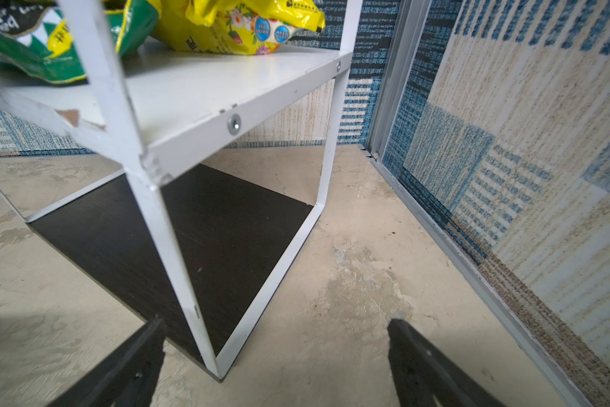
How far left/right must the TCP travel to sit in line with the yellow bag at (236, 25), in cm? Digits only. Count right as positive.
-2.9
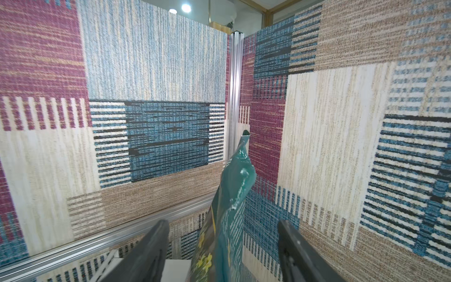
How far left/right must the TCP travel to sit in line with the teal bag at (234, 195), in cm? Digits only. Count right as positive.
0.8
